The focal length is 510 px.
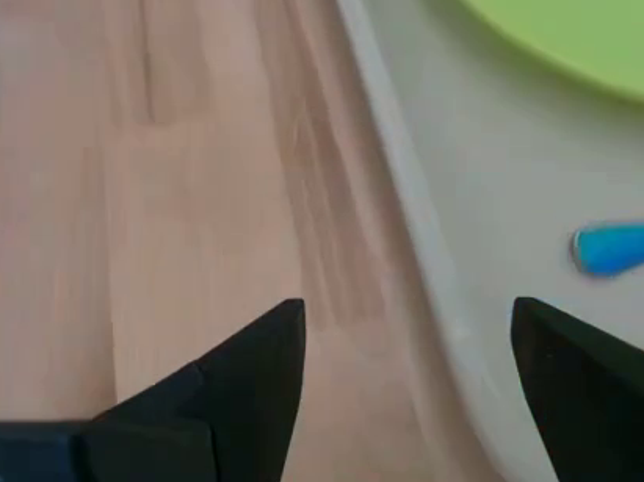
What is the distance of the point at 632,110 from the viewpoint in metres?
0.21

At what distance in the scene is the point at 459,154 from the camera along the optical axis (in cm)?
20.6

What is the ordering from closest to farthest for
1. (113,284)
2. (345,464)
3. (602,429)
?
1. (602,429)
2. (345,464)
3. (113,284)

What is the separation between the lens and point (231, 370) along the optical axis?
7.4 centimetres

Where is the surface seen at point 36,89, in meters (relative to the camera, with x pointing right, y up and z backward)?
(-0.122, 0.065, -0.225)

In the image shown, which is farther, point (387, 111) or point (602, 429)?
point (387, 111)

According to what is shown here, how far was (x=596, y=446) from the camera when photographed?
73 mm

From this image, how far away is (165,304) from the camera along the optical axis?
0.19 meters

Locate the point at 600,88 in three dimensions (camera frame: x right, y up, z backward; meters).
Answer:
(0.116, 0.064, -0.202)

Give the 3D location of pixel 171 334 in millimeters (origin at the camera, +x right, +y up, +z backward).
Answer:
(-52, -32, -182)

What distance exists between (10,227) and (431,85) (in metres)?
0.18

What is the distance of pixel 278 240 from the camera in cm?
19.4

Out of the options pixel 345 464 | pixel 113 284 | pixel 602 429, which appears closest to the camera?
pixel 602 429

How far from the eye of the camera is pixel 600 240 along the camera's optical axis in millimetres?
188

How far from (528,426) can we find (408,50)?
16.3 centimetres

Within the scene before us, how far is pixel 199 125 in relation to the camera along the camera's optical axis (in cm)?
21.5

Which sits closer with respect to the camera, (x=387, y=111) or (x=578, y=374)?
(x=578, y=374)

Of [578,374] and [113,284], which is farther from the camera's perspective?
[113,284]

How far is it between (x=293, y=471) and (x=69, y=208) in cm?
12.9

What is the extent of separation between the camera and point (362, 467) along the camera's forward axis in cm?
16.0

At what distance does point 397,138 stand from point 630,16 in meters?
0.13
